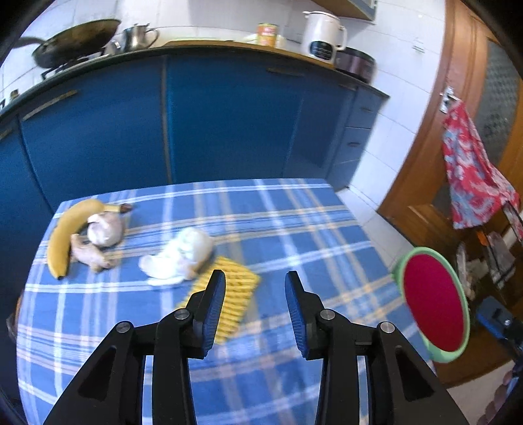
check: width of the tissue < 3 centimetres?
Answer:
no
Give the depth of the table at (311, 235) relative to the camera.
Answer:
roughly 27.8 centimetres
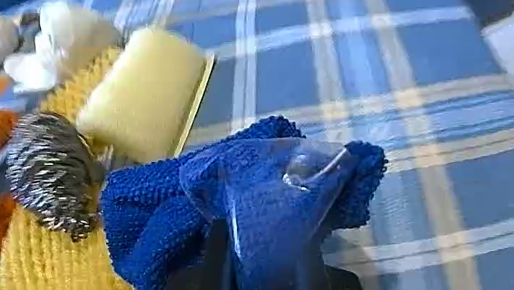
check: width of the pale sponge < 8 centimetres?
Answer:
yes
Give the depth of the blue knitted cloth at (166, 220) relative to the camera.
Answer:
roughly 12.3 centimetres
